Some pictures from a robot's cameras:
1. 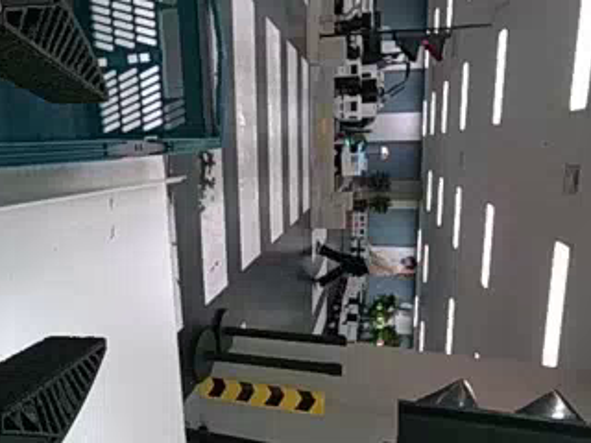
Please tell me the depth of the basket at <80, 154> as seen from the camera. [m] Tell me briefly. That's 0.21m.
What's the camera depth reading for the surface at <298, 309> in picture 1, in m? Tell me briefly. It's 5.92m away.
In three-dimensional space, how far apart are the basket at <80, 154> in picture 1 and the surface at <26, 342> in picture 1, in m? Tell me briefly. That's roughly 0.25m.
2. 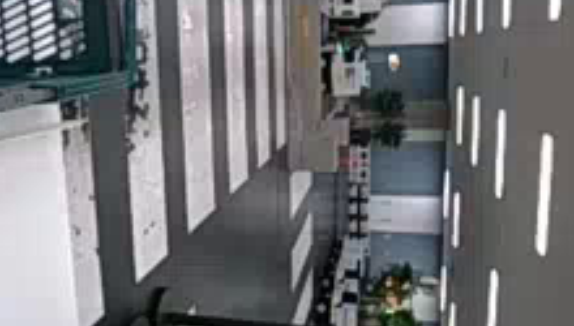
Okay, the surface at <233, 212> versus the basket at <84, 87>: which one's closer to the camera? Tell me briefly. The basket at <84, 87> is closer.
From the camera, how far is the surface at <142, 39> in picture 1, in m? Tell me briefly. That's 0.43m.
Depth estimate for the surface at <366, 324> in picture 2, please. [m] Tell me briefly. 10.36m.
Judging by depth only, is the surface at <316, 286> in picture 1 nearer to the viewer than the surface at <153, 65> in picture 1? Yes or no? No
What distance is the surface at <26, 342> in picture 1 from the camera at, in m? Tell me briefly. Approximately 0.36m.
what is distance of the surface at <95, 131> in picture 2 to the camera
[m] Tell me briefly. 2.16m or so.
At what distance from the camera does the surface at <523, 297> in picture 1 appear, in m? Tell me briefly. 4.68m.
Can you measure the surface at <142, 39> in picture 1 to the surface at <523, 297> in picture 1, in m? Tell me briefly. Estimated: 5.14m.
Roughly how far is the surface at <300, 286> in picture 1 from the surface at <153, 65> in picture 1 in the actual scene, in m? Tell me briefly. Just about 5.67m.
